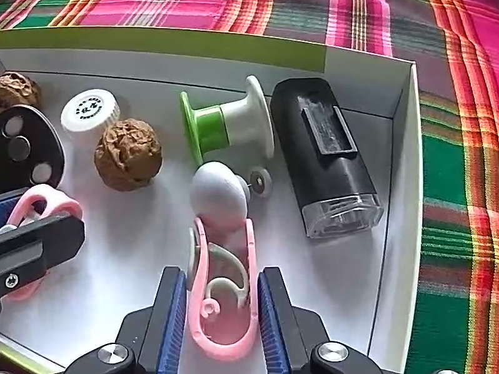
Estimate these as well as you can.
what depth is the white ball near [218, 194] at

12.7 cm

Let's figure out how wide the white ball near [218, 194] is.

2.0 cm

